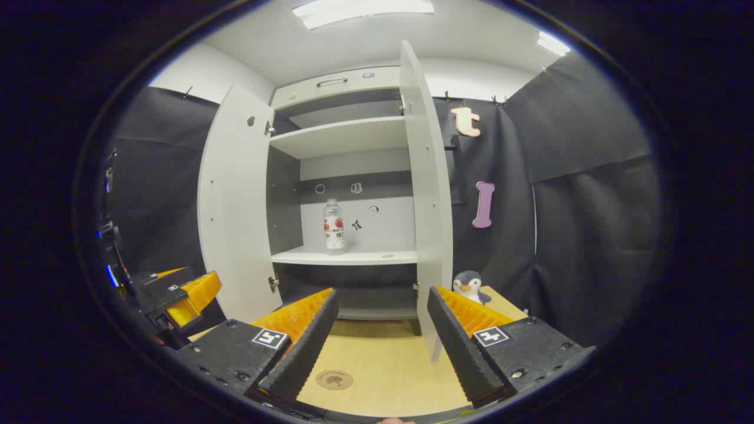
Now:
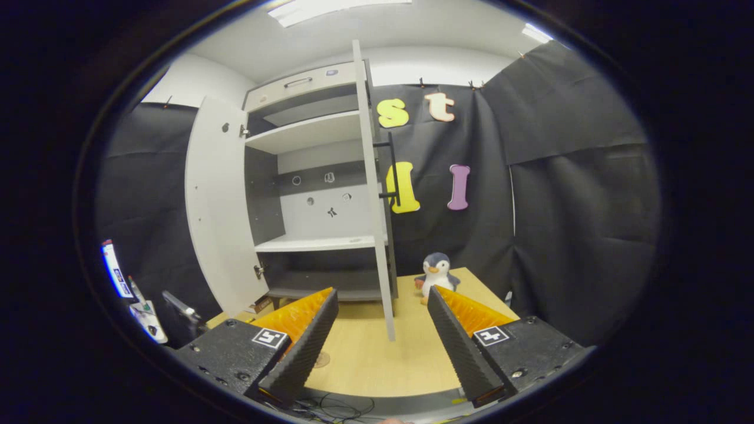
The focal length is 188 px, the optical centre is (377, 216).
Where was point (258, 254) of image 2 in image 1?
[274, 265]
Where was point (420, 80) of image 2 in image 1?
[446, 93]
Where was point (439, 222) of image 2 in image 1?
[462, 241]
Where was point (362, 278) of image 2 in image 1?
[388, 296]
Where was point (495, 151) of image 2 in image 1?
[518, 168]
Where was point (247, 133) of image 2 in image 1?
[273, 131]
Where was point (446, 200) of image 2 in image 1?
[471, 218]
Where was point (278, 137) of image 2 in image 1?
[305, 139]
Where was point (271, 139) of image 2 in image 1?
[297, 141]
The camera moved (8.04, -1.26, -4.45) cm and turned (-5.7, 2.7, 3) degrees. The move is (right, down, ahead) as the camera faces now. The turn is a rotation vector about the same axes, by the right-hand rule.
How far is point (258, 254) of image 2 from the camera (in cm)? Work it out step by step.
In image 1: (274, 265)
Lens distortion: too large to triangulate
Depth by eye: about 59.6 cm
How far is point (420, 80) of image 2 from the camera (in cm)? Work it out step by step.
In image 1: (446, 93)
Lens distortion: too large to triangulate
Depth by eye: about 94.2 cm
